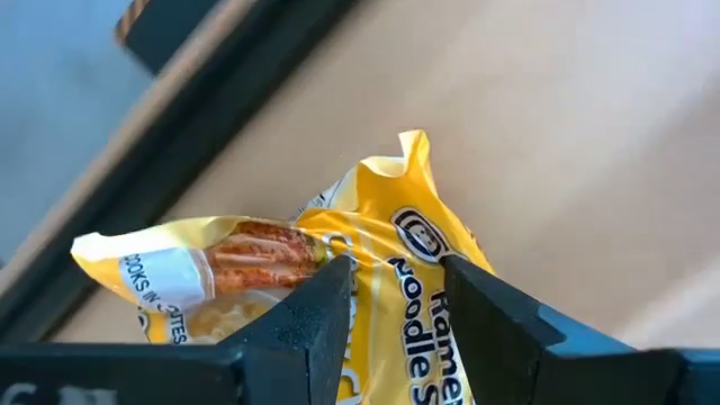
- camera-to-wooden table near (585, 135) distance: 4.3 inches
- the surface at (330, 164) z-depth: 4.6 inches
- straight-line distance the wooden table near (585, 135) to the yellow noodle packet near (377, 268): 2.9 inches
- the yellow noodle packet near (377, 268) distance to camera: 3.9 inches
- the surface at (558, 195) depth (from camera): 4.4 inches
